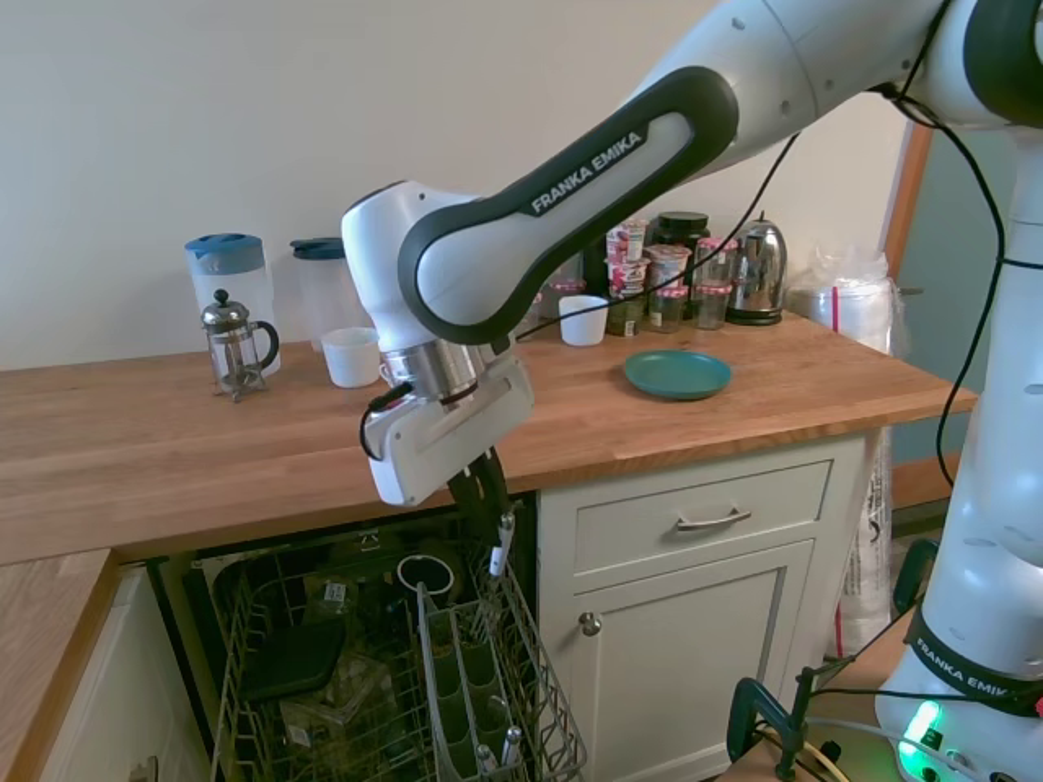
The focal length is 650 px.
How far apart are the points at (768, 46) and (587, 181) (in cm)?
14.6
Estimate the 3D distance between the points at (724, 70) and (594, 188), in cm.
11.3
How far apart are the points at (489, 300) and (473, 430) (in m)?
0.20
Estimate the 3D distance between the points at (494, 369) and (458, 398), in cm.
5.7
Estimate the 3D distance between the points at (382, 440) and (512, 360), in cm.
16.8
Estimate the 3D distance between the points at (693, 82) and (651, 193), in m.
0.07
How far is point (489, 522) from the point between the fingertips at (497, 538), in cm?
3.3
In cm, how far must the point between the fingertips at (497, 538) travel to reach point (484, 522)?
3.8
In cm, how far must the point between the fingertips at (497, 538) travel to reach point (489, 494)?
4.9
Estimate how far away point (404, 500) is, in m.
0.55
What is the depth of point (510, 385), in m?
0.66
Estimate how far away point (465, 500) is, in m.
0.63
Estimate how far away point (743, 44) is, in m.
0.42
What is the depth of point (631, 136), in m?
0.41
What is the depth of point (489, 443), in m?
0.63
